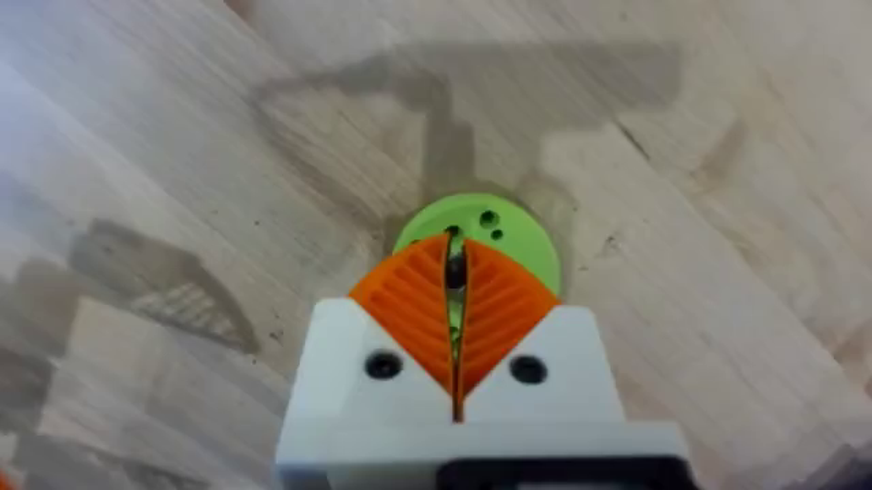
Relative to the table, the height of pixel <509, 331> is 14.2 centimetres.
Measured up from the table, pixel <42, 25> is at 0.0 centimetres.
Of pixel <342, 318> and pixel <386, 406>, pixel <342, 318> is lower.
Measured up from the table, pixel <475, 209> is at 1.9 centimetres.
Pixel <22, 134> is 0.0 centimetres above the table.
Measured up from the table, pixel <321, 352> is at 15.4 centimetres.
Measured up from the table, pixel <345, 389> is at 16.4 centimetres.
